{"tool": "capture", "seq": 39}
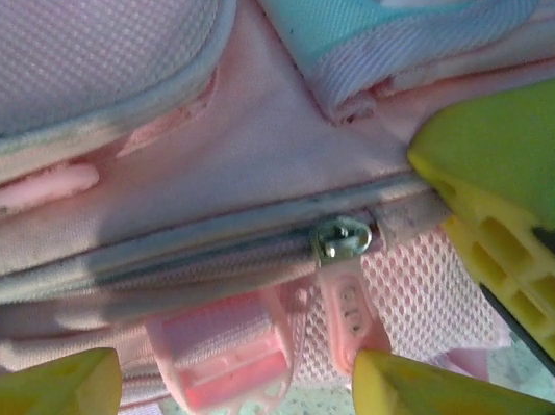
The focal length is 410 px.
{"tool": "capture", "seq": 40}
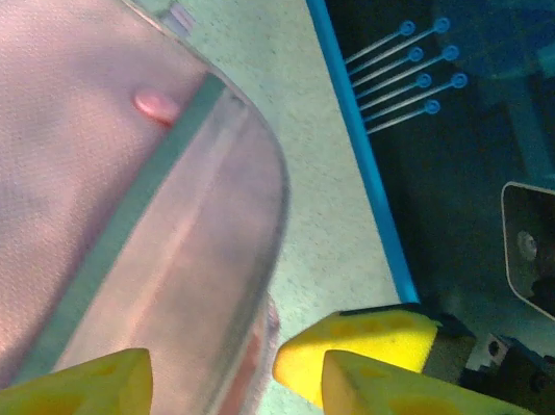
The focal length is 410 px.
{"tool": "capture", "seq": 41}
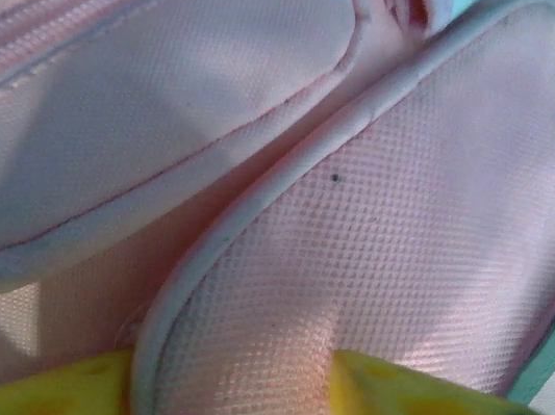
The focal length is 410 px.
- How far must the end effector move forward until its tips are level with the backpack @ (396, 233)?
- 1.5 centimetres
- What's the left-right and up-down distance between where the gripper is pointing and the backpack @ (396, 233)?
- right by 3.7 centimetres, up by 2.9 centimetres
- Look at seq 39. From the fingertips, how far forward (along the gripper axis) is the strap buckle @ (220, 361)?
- 0.6 centimetres
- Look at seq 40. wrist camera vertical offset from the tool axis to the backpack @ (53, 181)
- up by 1.9 centimetres
